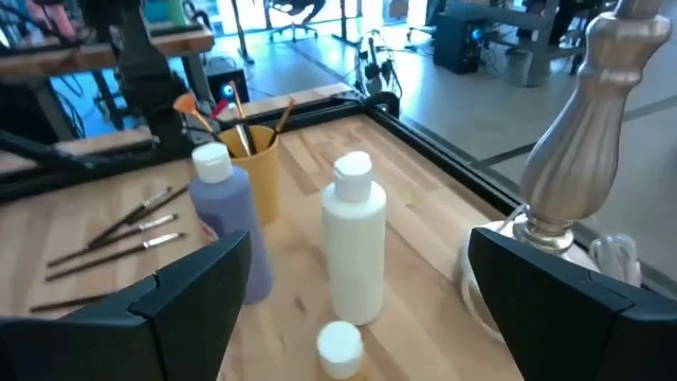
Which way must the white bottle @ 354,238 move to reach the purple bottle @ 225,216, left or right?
left
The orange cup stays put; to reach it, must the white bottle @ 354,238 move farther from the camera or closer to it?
farther
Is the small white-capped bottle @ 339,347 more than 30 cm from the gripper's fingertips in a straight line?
no
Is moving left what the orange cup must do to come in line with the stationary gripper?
no
